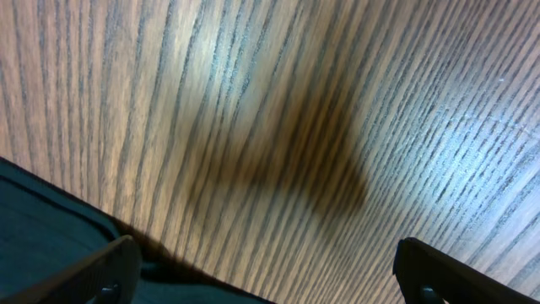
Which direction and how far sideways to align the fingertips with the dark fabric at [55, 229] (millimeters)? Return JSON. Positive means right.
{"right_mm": -114}
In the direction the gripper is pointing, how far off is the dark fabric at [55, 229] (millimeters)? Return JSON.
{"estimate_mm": 42}
